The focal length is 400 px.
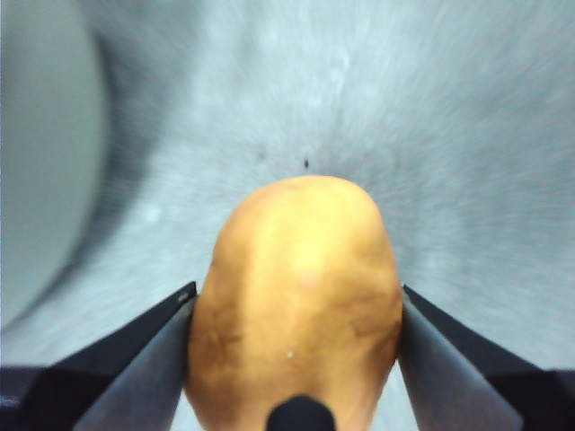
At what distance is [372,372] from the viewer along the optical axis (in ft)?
0.324

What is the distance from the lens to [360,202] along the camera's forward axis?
11.1 cm

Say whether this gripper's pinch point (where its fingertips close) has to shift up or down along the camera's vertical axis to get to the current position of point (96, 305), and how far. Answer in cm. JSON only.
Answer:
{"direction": "down", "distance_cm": 2.4}

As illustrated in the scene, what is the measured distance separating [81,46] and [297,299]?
0.174 m

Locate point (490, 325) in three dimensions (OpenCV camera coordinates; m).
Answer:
(0.094, 0.053, 0.194)

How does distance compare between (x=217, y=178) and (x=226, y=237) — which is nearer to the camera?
(x=226, y=237)

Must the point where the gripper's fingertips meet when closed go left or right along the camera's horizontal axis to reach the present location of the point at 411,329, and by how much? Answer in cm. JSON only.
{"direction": "right", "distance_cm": 3.2}

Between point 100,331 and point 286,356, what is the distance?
0.562 ft

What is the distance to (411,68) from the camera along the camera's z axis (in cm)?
21.0

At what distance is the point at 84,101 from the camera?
0.606 ft

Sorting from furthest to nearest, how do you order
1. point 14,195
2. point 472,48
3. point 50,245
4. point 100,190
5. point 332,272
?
point 100,190, point 472,48, point 50,245, point 14,195, point 332,272

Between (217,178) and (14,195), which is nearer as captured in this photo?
(14,195)

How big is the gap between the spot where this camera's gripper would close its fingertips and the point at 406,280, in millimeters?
89

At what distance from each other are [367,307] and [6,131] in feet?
0.475

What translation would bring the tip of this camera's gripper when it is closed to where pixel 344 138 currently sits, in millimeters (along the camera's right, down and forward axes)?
(26, -66, 78)

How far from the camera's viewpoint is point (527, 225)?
0.196 m

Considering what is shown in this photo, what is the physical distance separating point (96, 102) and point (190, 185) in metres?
0.060

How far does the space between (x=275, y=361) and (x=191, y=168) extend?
0.154m

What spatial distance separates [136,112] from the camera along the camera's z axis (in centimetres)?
22.9

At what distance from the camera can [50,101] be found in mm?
164

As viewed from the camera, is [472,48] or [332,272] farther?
[472,48]

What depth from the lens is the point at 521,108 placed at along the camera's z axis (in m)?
0.201

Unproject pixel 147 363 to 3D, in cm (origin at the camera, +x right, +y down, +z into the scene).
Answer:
(-3.3, 3.3, 9.1)

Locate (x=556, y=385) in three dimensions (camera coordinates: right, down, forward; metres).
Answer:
(0.039, 0.026, 0.061)

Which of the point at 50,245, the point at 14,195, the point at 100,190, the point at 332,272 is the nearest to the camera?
the point at 332,272

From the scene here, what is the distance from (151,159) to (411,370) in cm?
17.6

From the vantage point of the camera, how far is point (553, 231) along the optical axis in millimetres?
194
